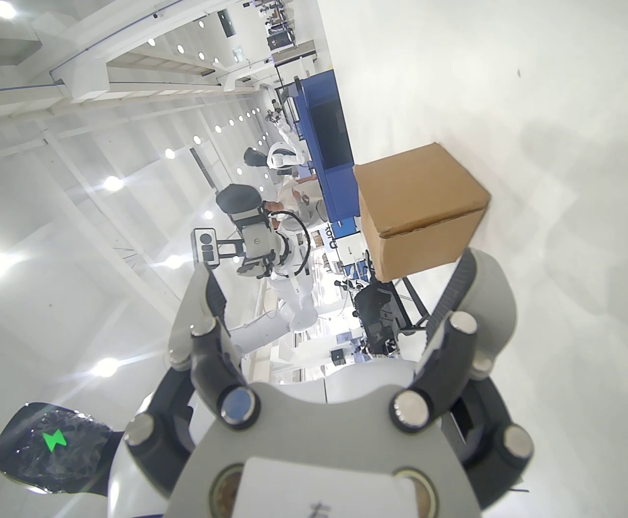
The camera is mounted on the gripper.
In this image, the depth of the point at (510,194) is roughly 0.14 meters.
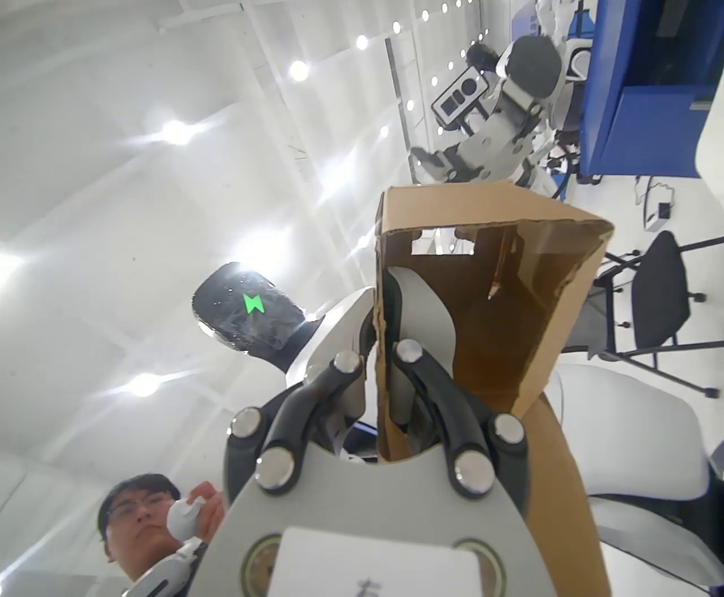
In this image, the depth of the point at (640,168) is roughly 0.86 meters.
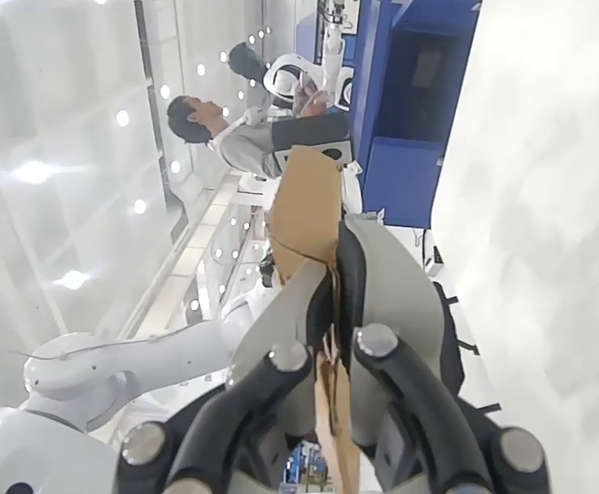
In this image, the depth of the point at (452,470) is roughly 0.06 meters.
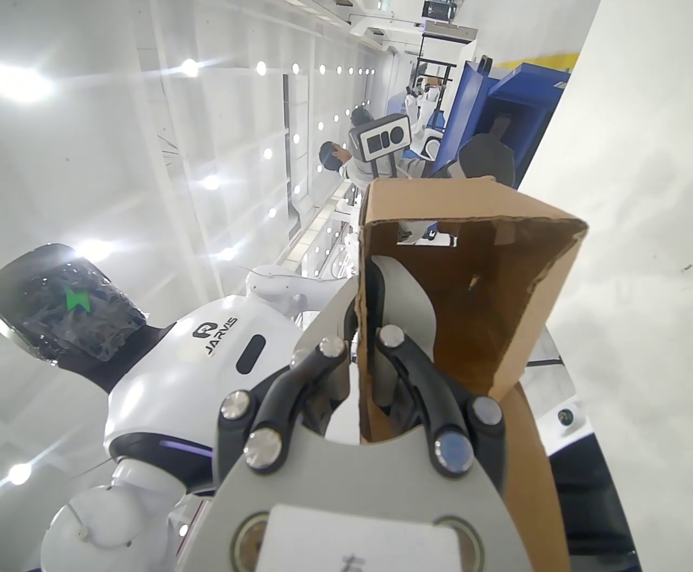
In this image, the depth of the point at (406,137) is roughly 0.29 meters.
